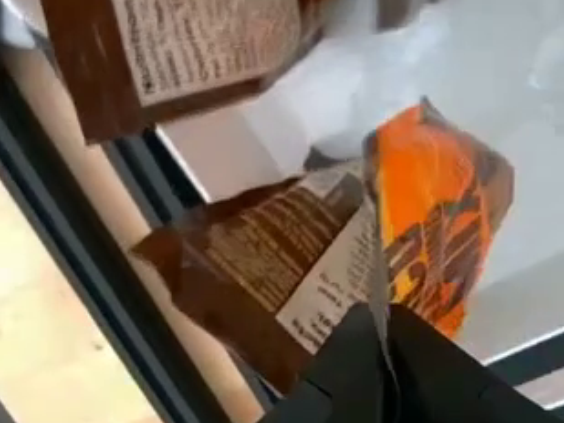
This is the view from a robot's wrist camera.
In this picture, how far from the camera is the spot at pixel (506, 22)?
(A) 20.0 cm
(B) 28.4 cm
(A) 20.0 cm
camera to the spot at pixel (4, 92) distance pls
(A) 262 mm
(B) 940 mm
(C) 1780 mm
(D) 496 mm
(A) 262 mm
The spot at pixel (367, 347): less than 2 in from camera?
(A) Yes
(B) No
(B) No
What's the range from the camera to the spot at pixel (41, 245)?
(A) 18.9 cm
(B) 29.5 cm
(B) 29.5 cm
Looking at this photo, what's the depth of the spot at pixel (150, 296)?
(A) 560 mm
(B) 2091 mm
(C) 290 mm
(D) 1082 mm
(C) 290 mm
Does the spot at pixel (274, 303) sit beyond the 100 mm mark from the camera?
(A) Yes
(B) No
(A) Yes
